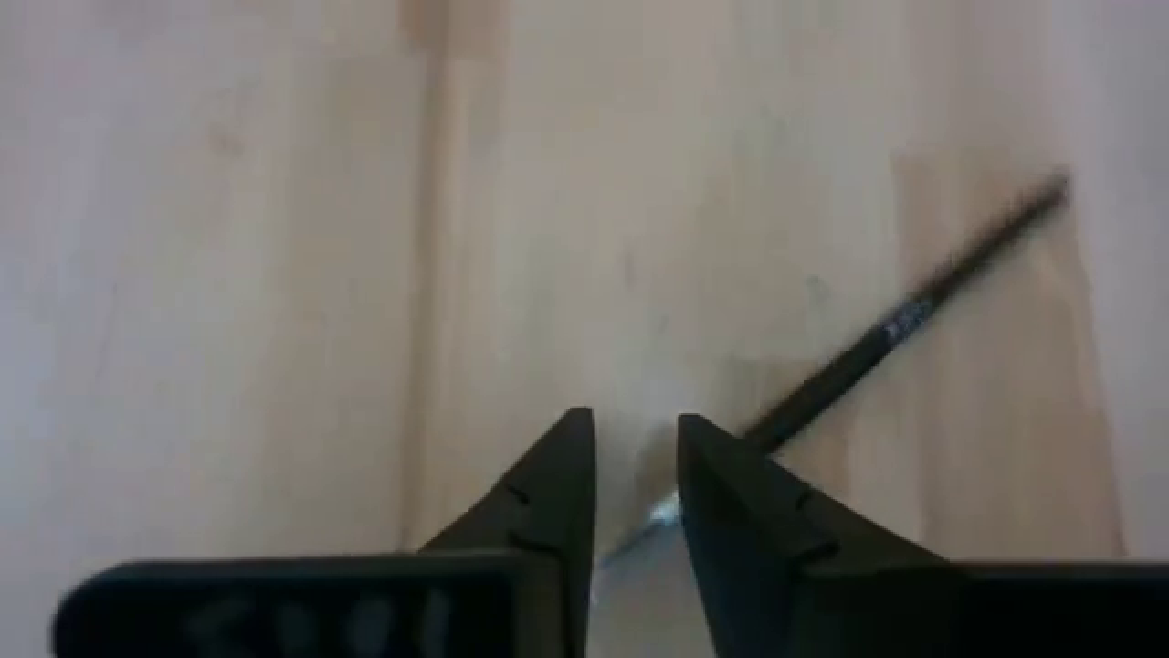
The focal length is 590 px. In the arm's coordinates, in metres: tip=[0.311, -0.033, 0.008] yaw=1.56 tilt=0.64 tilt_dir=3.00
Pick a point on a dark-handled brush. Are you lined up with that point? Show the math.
Dark-handled brush: at (833, 381)
Where the gripper would land if lowered straight down: (637, 441)
Error right in the image ≈ 0.041 m
Error up in the image ≈ 0.012 m
Image right, in the arm's axes = (cos(yaw), sin(yaw)) = (cos(1.56), sin(1.56)) = (0.011, 1.000)
Image up, in the arm's axes = (-sin(yaw), cos(yaw)) = (-1.000, 0.011)
Move = error right × image right + error up × image up = 0.041 × (0.011, 1.000) + 0.012 × (-1.000, 0.011) = (-0.012, 0.041) m
Target = tip + move = (0.311, -0.033) + (-0.012, 0.041) = (0.299, 0.008) m
Distance to move = √((-0.012)² + 0.041²) = 0.043 m
Lined up (within 0.02 m)? 0.043 ≥ 0.02, so no
